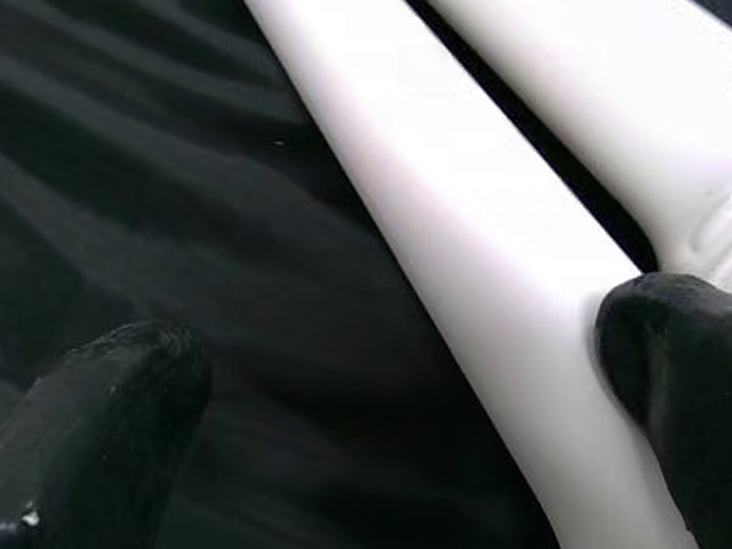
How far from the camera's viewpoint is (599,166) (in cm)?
13.6

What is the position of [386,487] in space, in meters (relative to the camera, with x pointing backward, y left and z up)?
(-0.127, -0.004, -0.040)

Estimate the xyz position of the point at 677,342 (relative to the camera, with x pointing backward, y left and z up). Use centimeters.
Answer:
(-8.0, -3.6, -0.8)

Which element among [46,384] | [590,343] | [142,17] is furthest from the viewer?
[142,17]

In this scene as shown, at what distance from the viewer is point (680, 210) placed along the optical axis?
0.12 metres

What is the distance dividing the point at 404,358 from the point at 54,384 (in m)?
0.08

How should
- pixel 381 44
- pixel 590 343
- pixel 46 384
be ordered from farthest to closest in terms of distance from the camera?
pixel 381 44
pixel 590 343
pixel 46 384

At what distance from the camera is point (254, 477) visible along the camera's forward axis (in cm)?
13.1

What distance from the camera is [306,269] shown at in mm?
154

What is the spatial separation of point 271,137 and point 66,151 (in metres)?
0.06

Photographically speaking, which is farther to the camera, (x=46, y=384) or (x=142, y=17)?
(x=142, y=17)

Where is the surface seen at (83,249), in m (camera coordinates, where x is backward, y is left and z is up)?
(-0.170, 0.072, 0.006)

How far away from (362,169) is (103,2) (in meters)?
0.15

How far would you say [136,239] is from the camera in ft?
0.55

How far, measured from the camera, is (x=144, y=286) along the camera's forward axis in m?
0.16

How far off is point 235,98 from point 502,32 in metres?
0.07

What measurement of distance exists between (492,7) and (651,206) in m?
0.07

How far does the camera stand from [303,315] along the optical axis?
0.15 metres

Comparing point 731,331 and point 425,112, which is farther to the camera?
point 425,112

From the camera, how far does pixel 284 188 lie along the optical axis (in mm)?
169

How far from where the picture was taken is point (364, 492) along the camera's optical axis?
4.99 inches

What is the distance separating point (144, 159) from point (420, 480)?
4.54 inches
